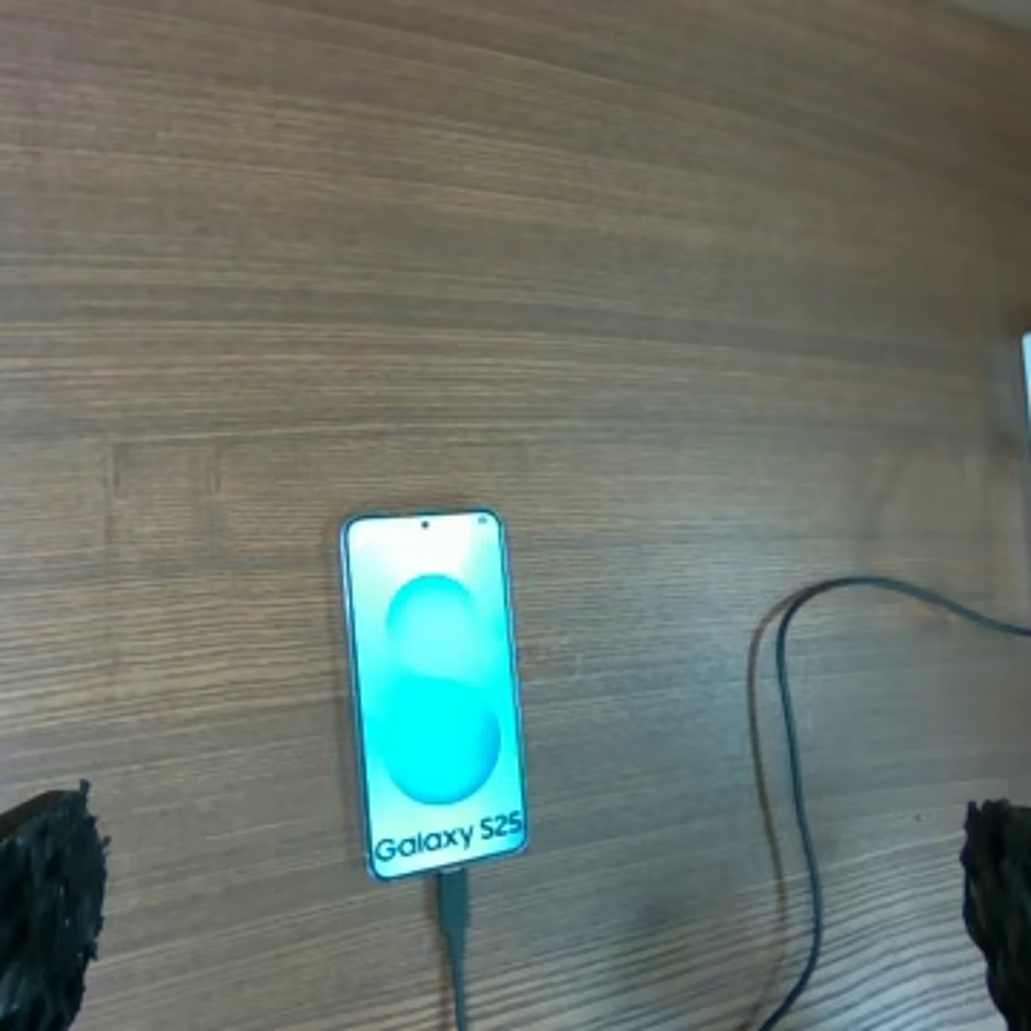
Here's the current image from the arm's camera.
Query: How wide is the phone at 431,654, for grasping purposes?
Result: Around 0.068 meters, I'd say.
